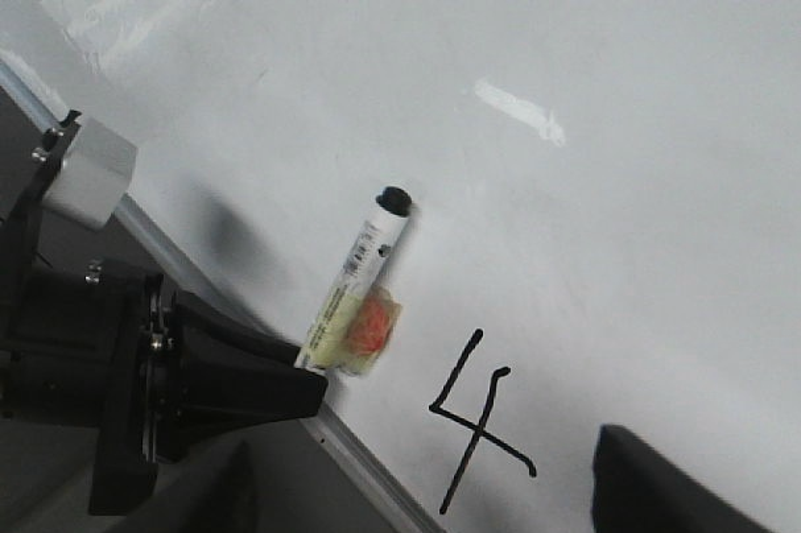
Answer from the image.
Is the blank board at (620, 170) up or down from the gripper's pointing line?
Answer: up
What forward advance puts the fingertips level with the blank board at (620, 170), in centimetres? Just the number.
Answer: 12.8
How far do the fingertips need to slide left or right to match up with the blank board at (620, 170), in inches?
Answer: 2.7 right
